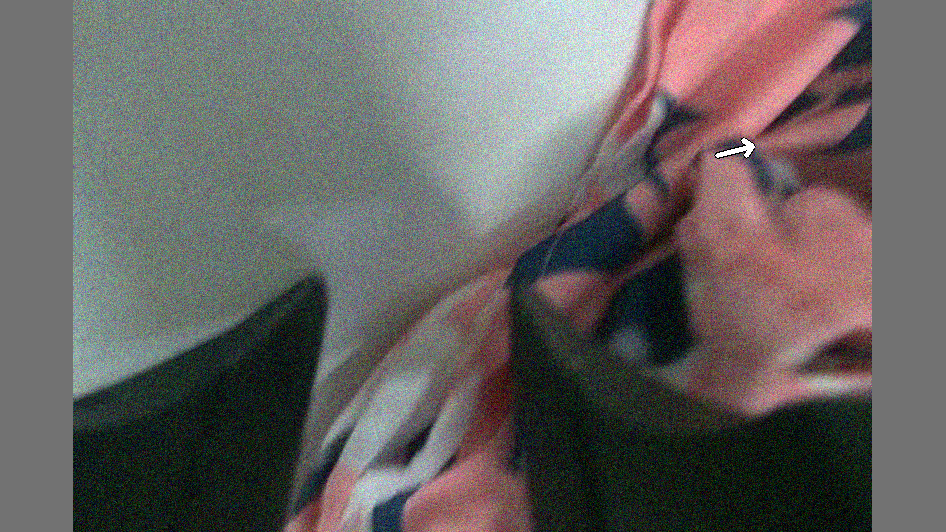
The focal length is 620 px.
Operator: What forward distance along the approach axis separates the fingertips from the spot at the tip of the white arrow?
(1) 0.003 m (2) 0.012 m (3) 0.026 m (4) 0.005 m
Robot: 3
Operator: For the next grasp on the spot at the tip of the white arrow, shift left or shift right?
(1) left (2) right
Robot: 2
